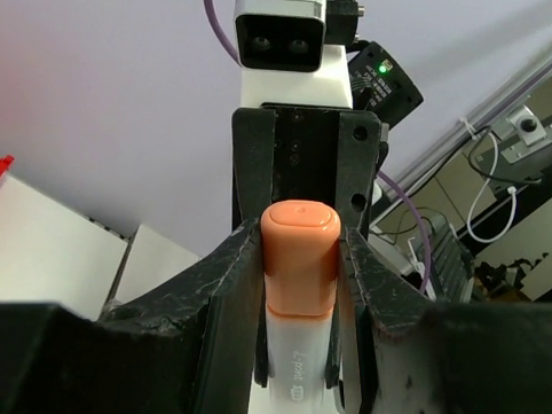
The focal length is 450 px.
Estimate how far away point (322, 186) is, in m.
0.237
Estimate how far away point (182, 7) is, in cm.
64.0
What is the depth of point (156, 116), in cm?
72.2
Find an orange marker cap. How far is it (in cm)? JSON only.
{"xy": [301, 229], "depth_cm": 12.8}
